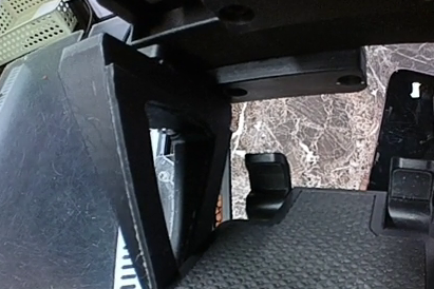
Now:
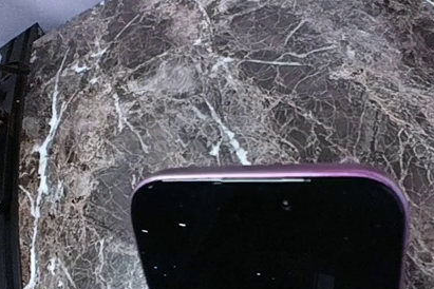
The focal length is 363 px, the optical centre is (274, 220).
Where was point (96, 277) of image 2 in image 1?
[292, 136]
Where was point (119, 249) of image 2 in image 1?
[310, 125]
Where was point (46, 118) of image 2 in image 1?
hidden
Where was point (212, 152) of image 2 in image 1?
[372, 93]
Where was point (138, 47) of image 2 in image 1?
hidden
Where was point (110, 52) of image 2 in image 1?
hidden
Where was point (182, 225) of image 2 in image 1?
moved
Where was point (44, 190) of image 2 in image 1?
hidden
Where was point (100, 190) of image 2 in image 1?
hidden
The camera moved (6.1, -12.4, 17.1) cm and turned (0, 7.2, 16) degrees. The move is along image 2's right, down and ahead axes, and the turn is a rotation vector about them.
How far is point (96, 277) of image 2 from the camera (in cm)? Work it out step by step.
Same point in image 1: (292, 136)
Lens distortion: too large to triangulate
Estimated depth ~ 21.4 cm
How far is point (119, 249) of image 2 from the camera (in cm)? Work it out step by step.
Same point in image 1: (310, 125)
Lens distortion: too large to triangulate
Estimated depth ~ 21.9 cm
